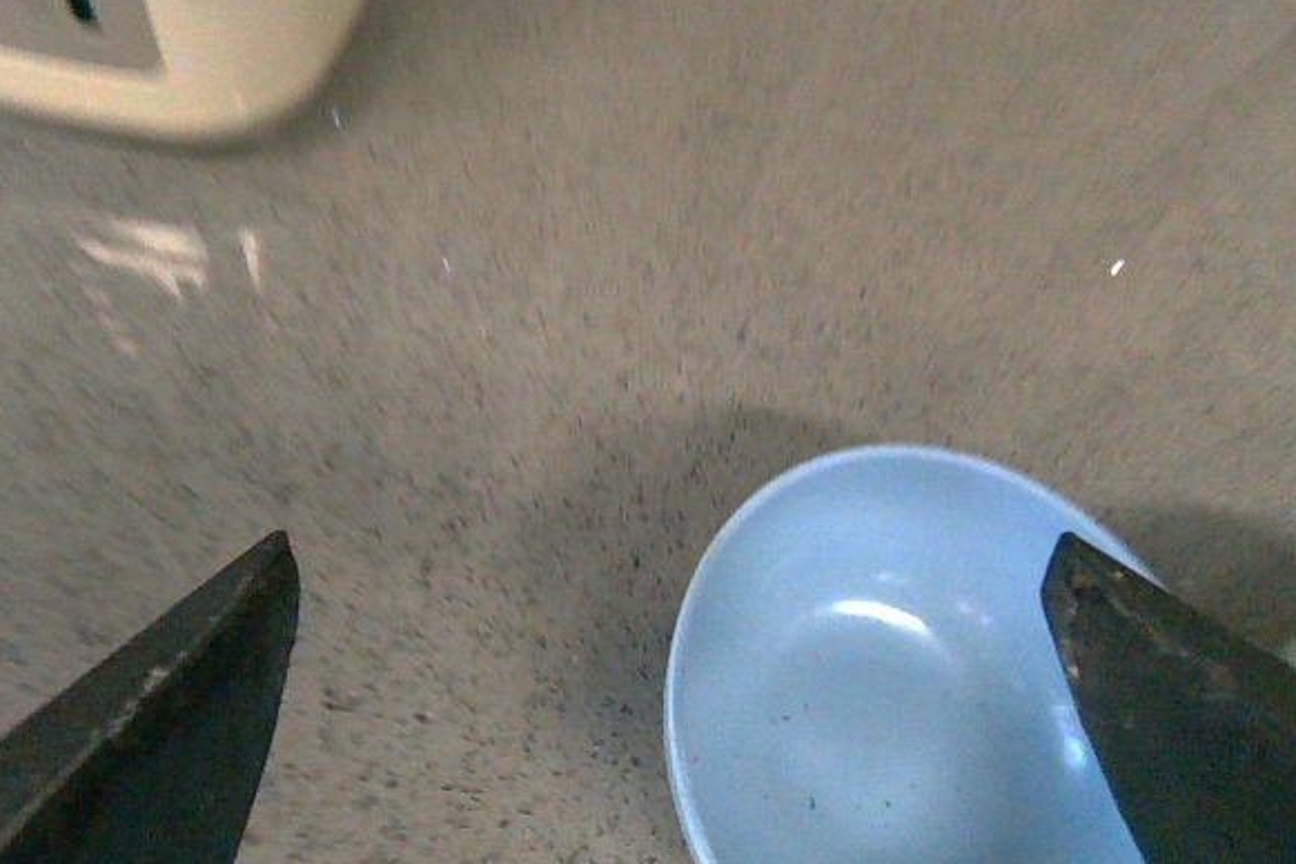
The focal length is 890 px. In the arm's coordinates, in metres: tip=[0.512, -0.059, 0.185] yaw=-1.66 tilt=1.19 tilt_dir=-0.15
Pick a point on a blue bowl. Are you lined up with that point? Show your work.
Blue bowl: pixel (878, 738)
Where the gripper would land if lowered vertically: (511, 819)
Gap right in the picture ≈ 0.093 m
Gap up in the picture ≈ 0.022 m
Picture right, in the arm's axes = (cos(yaw), sin(yaw)) = (cos(-1.66), sin(-1.66)) = (-0.089, -0.996)
Picture up, in the arm's axes = (-sin(yaw), cos(yaw)) = (0.996, -0.089)
Move = gap right × picture right + gap up × picture up = 0.093 × (-0.089, -0.996) + 0.022 × (0.996, -0.089) = (0.014, -0.095) m
Goal = tip + move = (0.512, -0.059) + (0.014, -0.095) = (0.526, -0.154) m
Distance to move = √(0.014² + (-0.095)²) = 0.096 m
Lined up (within 0.02 m)? 0.096 ≥ 0.02, so no
